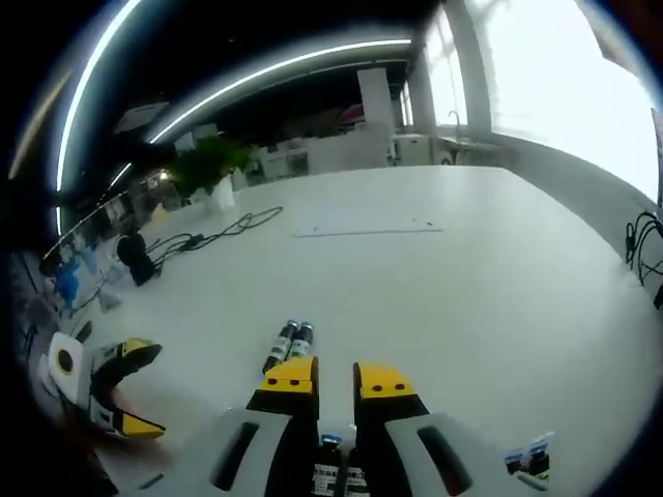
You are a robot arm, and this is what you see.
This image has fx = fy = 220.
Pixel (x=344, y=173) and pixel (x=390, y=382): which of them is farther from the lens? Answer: pixel (x=344, y=173)
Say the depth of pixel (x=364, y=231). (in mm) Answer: 413 millimetres
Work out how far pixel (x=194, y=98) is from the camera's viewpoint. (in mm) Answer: 2811 millimetres
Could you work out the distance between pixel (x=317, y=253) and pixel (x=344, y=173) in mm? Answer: 648 millimetres
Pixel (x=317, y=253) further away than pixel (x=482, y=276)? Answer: yes
